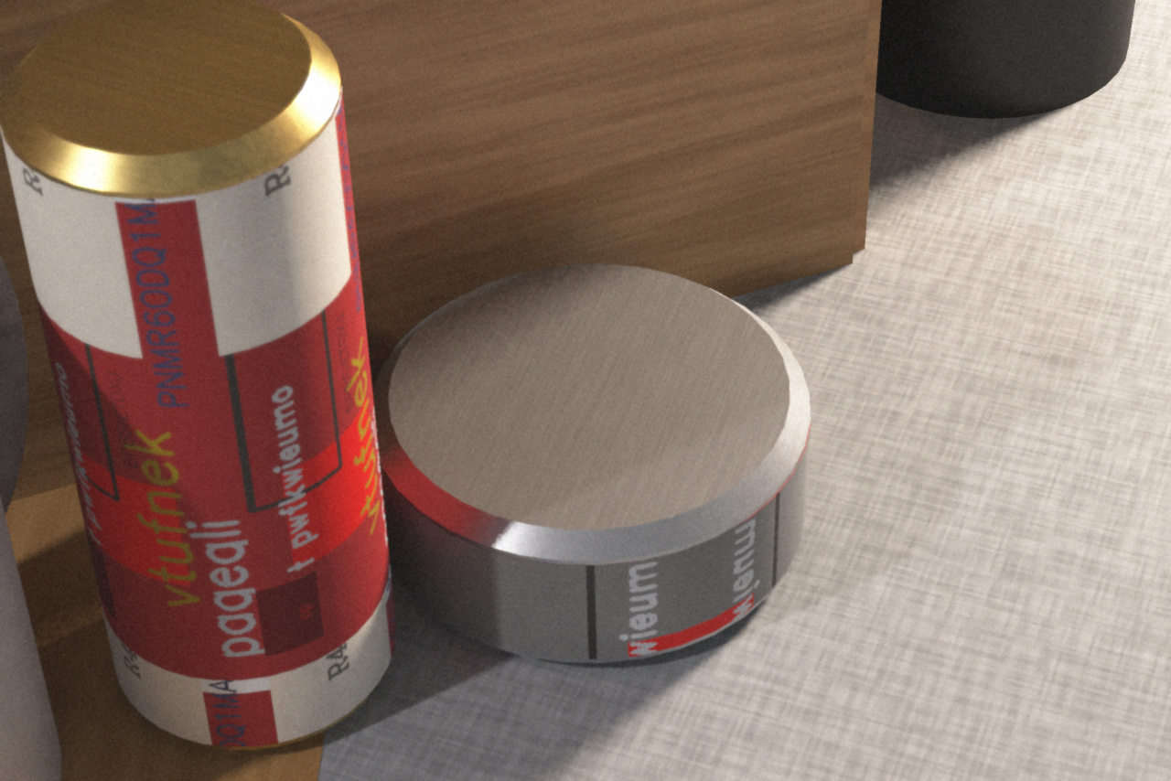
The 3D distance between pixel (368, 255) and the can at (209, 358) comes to 0.117 m.
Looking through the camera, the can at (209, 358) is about 0.395 m away.
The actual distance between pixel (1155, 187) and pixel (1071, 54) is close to 0.040 m.
